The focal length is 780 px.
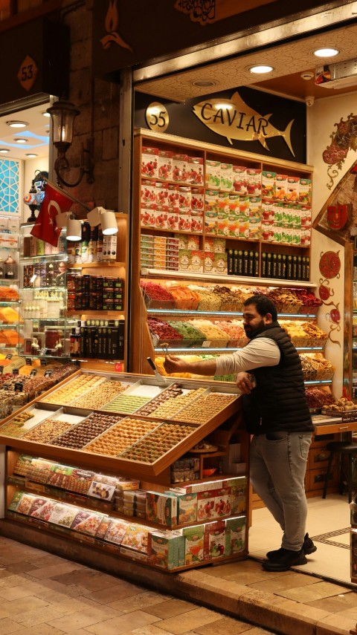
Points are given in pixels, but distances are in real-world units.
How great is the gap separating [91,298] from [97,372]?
2.37 ft

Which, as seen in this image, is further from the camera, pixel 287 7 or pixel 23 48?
pixel 23 48

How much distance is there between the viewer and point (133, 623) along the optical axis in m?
4.60

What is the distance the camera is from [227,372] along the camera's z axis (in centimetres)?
517

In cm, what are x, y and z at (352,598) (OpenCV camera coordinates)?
(105, 169, 468)

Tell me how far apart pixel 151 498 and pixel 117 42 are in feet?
13.2

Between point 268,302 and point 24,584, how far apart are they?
8.35 ft

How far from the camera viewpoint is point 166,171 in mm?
7707

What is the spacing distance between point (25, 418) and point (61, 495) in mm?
910

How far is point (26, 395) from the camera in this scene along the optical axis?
23.5ft

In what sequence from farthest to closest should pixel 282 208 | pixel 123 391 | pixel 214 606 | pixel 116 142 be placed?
pixel 282 208, pixel 116 142, pixel 123 391, pixel 214 606

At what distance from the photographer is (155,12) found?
21.2ft

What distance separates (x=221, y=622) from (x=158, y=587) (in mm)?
661

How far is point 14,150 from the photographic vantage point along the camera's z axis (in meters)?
11.2

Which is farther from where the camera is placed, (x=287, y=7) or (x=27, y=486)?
(x=27, y=486)

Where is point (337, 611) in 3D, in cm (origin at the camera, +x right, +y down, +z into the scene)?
(90, 168, 443)

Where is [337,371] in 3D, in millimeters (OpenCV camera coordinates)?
(1802, 616, 8820)

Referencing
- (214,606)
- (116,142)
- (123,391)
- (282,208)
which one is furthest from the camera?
(282,208)

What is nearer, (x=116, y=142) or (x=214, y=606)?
(x=214, y=606)

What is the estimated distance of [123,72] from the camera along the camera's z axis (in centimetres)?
732

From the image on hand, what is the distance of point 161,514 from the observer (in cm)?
516

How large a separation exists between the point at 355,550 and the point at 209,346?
3614 millimetres

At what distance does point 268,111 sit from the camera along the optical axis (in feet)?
29.3
